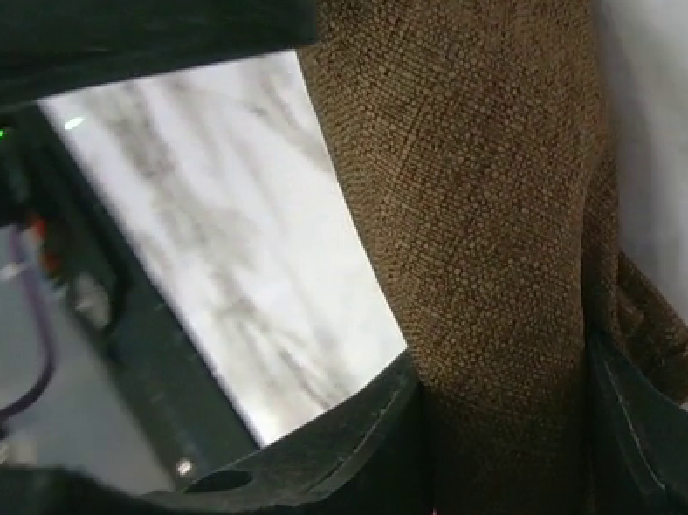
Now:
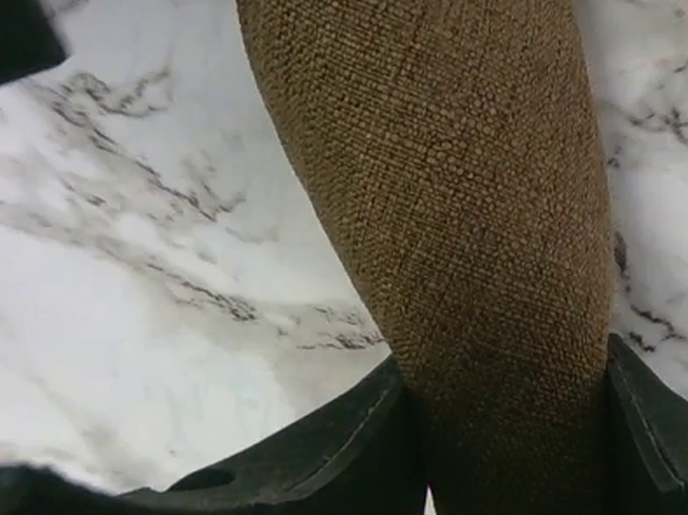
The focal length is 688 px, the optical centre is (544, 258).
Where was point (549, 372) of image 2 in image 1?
moved
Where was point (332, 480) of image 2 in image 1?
on the gripper
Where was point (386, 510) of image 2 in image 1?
on the gripper
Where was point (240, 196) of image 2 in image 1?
hidden
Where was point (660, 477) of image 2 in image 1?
on the gripper
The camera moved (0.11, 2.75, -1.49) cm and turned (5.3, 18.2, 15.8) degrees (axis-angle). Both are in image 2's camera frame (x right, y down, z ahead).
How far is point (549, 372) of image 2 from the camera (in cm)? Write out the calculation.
In image 1: it moved, so can't triangulate
Depth by eye ≈ 11.3 cm
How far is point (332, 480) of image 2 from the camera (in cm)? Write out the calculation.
In image 1: it moves with the camera, so can't triangulate
Depth by eye ≈ 7.6 cm
